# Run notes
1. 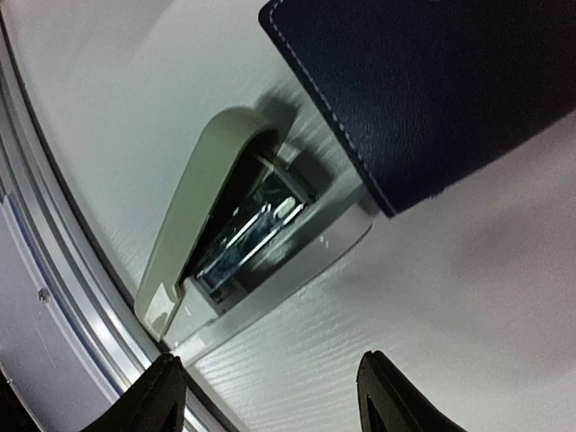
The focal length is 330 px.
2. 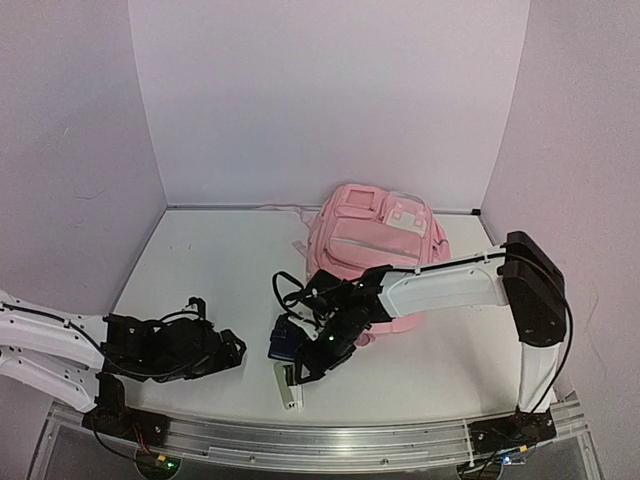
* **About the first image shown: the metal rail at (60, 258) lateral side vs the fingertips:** Left
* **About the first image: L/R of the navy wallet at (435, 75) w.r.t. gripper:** Right
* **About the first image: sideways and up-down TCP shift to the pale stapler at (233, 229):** Left by 16 mm, up by 31 mm
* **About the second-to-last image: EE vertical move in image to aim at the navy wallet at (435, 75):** Up
